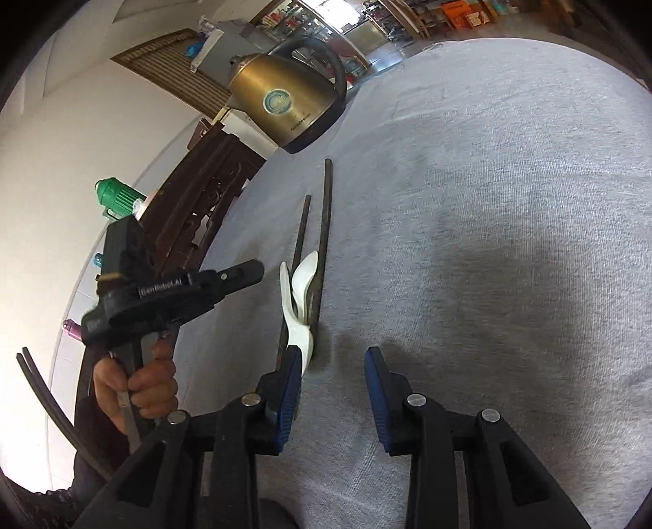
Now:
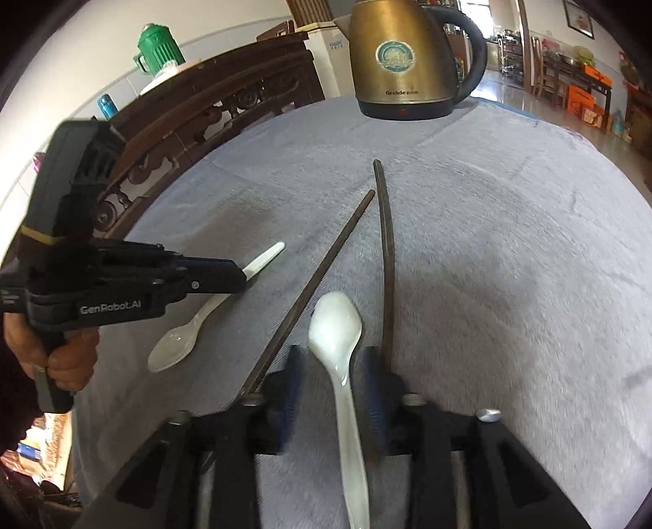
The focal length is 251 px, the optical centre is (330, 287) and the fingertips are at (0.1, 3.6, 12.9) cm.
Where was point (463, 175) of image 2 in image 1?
[359, 141]
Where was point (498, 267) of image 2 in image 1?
[396, 172]
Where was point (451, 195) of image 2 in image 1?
[355, 159]
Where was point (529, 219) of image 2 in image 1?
[409, 130]
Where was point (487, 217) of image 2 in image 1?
[380, 152]
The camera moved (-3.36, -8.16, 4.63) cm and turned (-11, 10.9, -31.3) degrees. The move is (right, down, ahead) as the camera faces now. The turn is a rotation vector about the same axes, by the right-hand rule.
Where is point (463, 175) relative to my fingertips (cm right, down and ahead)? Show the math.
Same point in image 1: (359, 141)
Lens distortion: significant, but it mostly cancels in the depth
Without the rotation = (359, 141) rotated by (11, -10.9, 31.3) degrees = (406, 106)
Parallax in y = 106 - 175 = -69 px
Pixels from centre = 106 - 287 = -181 px
Depth = (focal length * move down - pixels from centre * move ahead) / parallax = (251 * (-8.16) - (-181) * 4.63) / (-69) = (-2048.16 - (-838.03)) / (-69) = -1210.13 / (-69) = 17.5 cm
Right of the camera ~ 11.3 cm
Down from the camera ~ -9.5 cm
Offset = (right, down, depth) - fingertips = (11.3, -9.5, 17.5) - (0.1, 3.6, 12.9) = (11.2, -13.1, 4.6) cm
Between the fingers? no
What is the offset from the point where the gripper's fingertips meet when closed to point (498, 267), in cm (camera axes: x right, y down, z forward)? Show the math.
Same point in image 1: (396, 172)
Lens distortion: significant, but it mostly cancels in the depth
Without the rotation = (396, 172) rotated by (11, -10.9, 31.3) degrees = (417, 161)
Parallax in y = 161 - 267 = -106 px
Pixels from centre = 161 - 287 = -126 px
Depth = (focal length * move down - pixels from centre * move ahead) / parallax = (251 * (-8.16) - (-126) * 4.63) / (-106) = (-2048.16 - (-583.38)) / (-106) = -1464.78 / (-106) = 13.8 cm
Right of the camera ~ 11.0 cm
Down from the camera ~ -1.3 cm
Offset = (right, down, depth) - fingertips = (11.0, -1.3, 13.8) - (0.1, 3.6, 12.9) = (10.9, -4.9, 0.9) cm
Between the fingers? no
